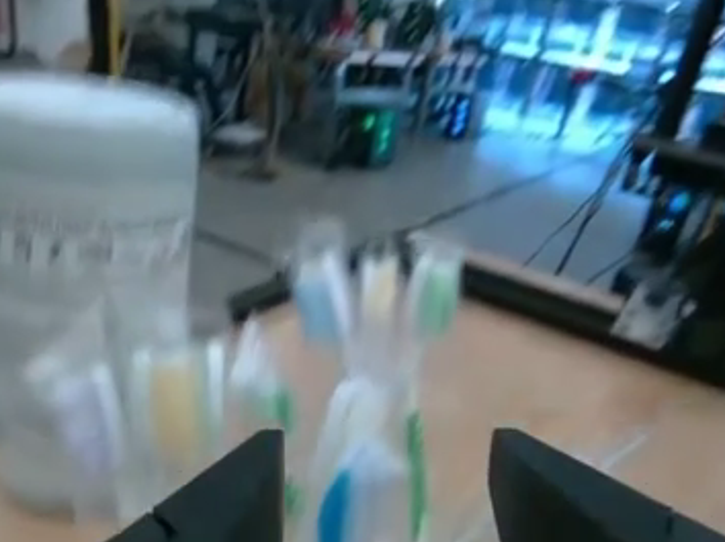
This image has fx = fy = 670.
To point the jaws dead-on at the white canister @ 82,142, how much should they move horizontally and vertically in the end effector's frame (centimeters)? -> left by 11.1, up by 3.7
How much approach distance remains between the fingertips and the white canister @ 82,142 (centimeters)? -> 19.0
